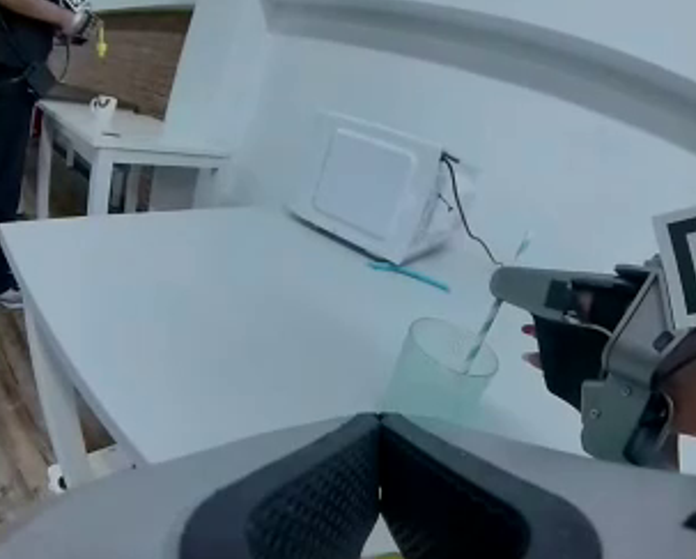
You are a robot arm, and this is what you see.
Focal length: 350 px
Say the depth of the spot at <380, 334>. Report lengths in m. 0.45
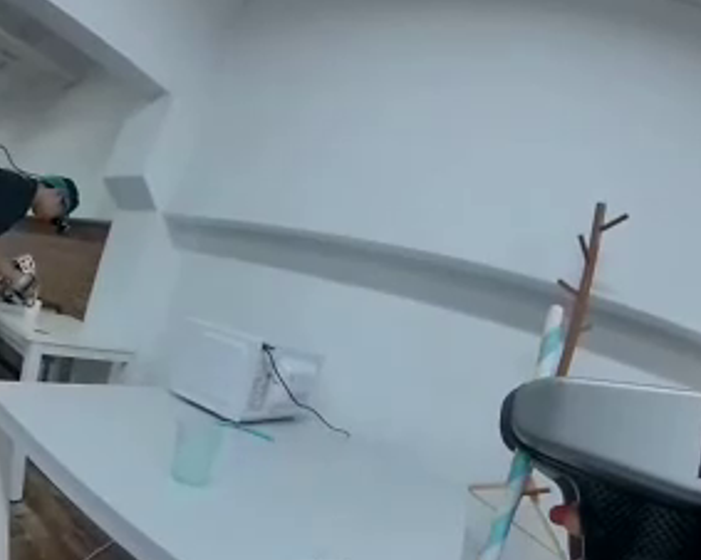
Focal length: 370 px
Say the depth of the spot at <404, 340>. Report lengths in m. 1.45
